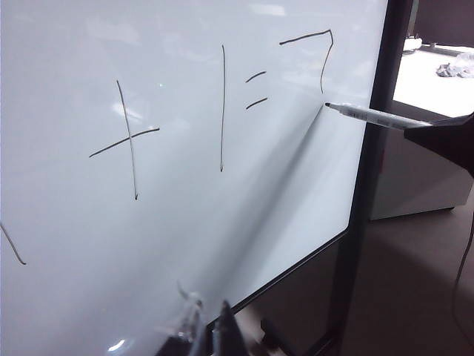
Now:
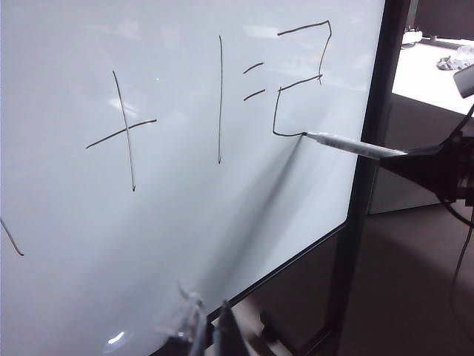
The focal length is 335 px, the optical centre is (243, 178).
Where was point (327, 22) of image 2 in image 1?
[329, 31]
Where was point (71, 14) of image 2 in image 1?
[75, 23]
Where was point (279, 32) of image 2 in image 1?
[281, 41]
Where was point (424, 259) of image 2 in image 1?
[425, 265]
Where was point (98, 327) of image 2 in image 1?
[99, 335]
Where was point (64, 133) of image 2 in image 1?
[67, 141]
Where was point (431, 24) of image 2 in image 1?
[430, 31]
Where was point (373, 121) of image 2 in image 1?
[374, 128]
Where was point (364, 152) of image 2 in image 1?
moved
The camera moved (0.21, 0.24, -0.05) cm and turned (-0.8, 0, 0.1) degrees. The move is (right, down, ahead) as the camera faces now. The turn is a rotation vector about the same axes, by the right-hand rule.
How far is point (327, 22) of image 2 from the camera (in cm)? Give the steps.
Match in image 1: (329, 31)
Lens distortion: small
Without the rotation = (329, 31) rotated by (0.8, 0, -0.1) degrees = (329, 25)
Parallax in y = 25 - 22 = 3 px, too small to triangulate
Depth by eye ≈ 38.4 cm
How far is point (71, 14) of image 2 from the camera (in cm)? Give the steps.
Match in image 1: (75, 23)
Lens distortion: small
Without the rotation = (75, 23) rotated by (0.8, 0, -0.1) degrees = (74, 18)
Parallax in y = 18 - 14 = 4 px, too small to triangulate
Depth by eye ≈ 22.4 cm
